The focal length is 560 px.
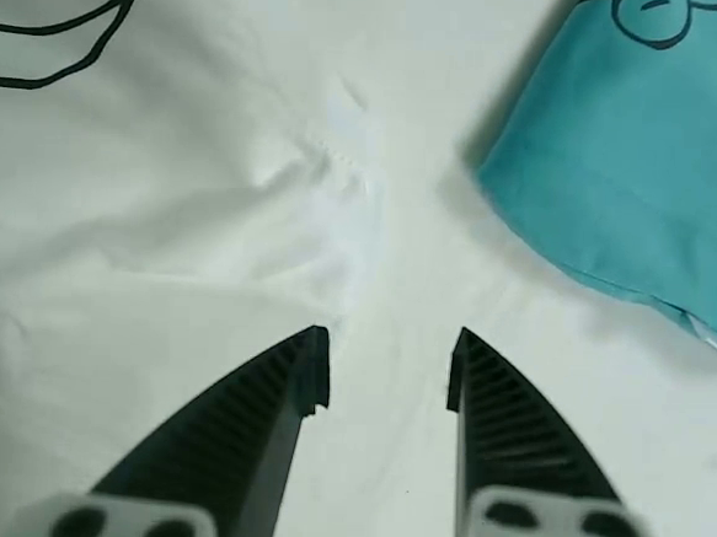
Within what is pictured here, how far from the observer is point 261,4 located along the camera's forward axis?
19.8 cm

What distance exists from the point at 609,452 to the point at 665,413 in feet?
0.100

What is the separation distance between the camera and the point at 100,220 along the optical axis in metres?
0.212

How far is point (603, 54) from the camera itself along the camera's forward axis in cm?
19.6

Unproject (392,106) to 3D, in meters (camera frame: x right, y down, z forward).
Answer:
(0.013, -0.062, 0.211)

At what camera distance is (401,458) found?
250 mm

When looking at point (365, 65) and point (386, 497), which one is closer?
point (365, 65)

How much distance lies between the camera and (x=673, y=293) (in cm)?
21.4

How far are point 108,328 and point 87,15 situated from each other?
11.8 centimetres

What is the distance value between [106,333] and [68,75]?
0.100 meters

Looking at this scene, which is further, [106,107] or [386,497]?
[386,497]

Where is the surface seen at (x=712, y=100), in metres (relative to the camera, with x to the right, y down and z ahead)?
(0.126, -0.060, 0.201)

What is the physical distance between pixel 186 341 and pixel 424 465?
11.8cm

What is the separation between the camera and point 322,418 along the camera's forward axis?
242 mm

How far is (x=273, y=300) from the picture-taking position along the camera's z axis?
226 millimetres

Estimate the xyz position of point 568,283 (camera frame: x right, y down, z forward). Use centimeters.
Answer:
(8.7, 0.6, 23.6)

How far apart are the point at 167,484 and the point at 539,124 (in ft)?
0.560

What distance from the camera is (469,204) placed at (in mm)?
223

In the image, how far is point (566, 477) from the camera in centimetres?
8.6

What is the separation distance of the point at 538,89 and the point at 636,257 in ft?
0.235

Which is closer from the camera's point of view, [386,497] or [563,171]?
[563,171]
